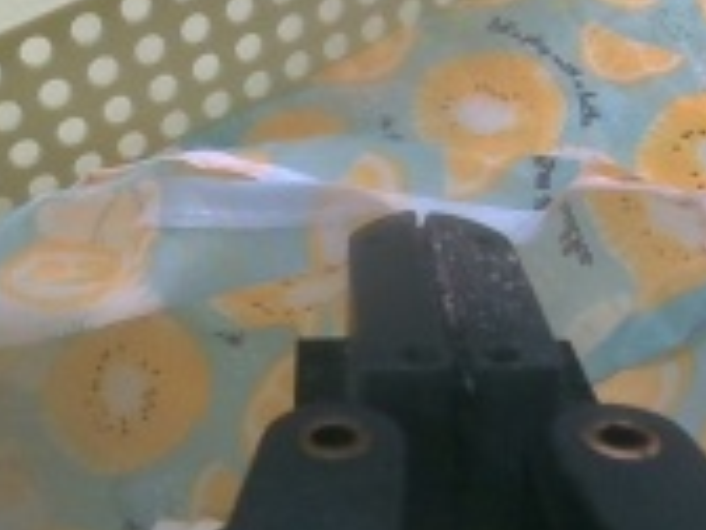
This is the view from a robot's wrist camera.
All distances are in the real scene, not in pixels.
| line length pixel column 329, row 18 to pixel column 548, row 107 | 75 millimeters |
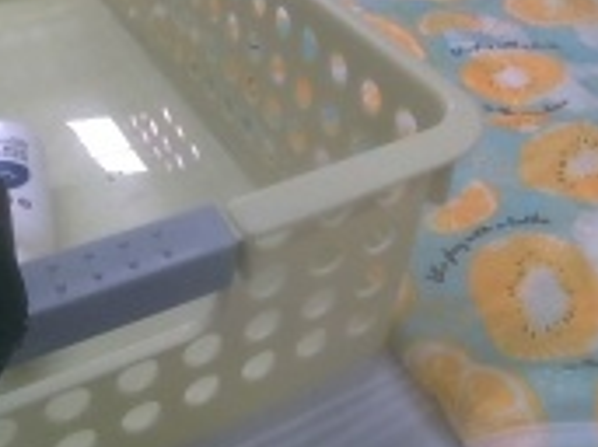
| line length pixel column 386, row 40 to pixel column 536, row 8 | 228 millimeters |
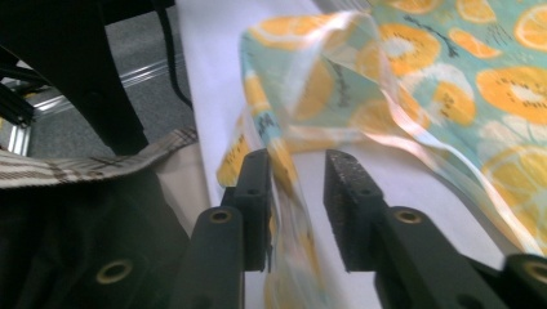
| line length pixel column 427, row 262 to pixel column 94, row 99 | 462 millimeters |
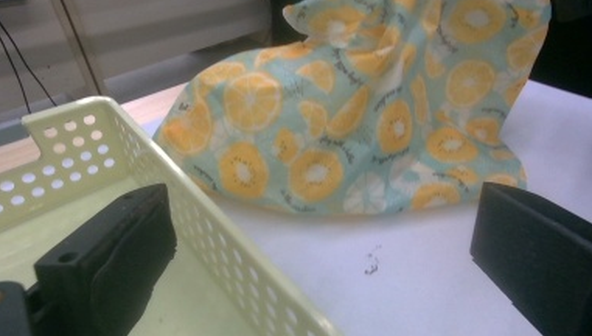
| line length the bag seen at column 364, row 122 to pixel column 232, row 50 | 1872 millimeters |
